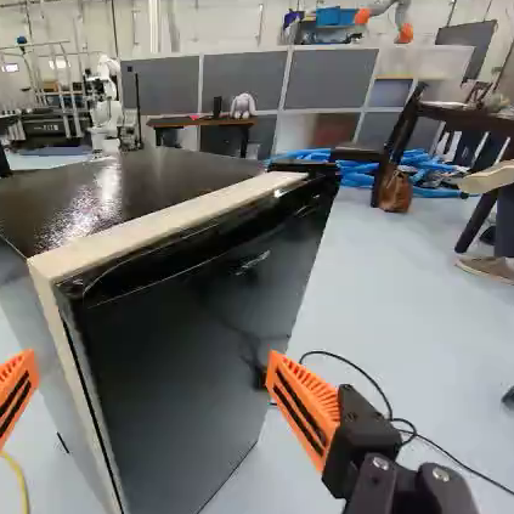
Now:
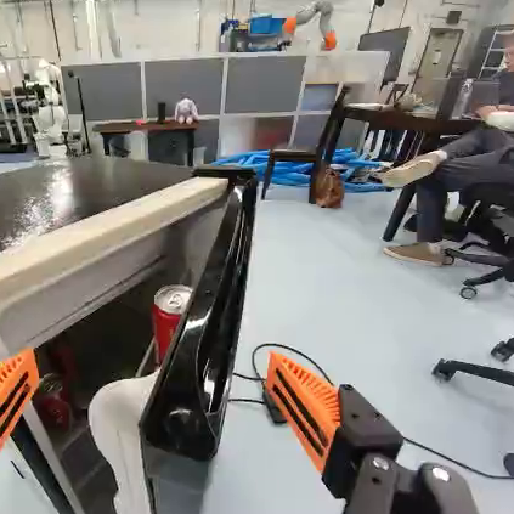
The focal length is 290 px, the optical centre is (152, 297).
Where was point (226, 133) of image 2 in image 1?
[284, 129]
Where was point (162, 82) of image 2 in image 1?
[220, 76]
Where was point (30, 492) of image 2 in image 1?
[75, 468]
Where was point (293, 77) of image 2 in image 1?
[362, 71]
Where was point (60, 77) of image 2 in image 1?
[119, 71]
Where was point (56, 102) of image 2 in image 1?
[114, 97]
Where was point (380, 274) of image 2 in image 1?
[449, 288]
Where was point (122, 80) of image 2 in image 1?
[179, 75]
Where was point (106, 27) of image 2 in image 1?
[166, 21]
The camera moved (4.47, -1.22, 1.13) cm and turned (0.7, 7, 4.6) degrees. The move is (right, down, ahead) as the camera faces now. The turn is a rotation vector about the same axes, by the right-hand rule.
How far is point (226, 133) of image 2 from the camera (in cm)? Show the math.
Match in image 1: (284, 129)
Lens distortion: small
Without the rotation = (284, 129) rotated by (-0.7, -7, -4.6) degrees = (230, 133)
Disparity in x = 230 - 226 = 4 px, too small to triangulate
Depth ≈ 336.7 cm
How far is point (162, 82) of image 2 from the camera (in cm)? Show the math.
Match in image 1: (220, 76)
Lens distortion: small
Without the rotation = (220, 76) rotated by (-0.7, -7, -4.6) degrees = (166, 82)
Disparity in x = 166 - 162 = 4 px, too small to triangulate
Depth ≈ 301.1 cm
